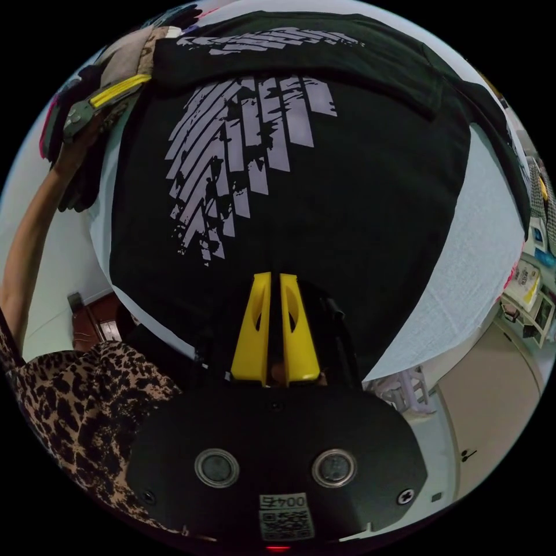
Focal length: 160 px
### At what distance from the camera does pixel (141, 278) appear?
Its depth is about 25.4 centimetres.

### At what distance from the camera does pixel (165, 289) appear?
Its depth is about 24.0 centimetres.

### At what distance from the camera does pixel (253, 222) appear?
Its depth is about 16.4 centimetres.

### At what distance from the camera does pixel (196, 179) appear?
Its depth is about 16.0 centimetres.

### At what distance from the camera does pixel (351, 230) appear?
Its depth is about 14.2 centimetres.

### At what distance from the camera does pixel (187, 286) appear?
Its depth is about 22.2 centimetres.

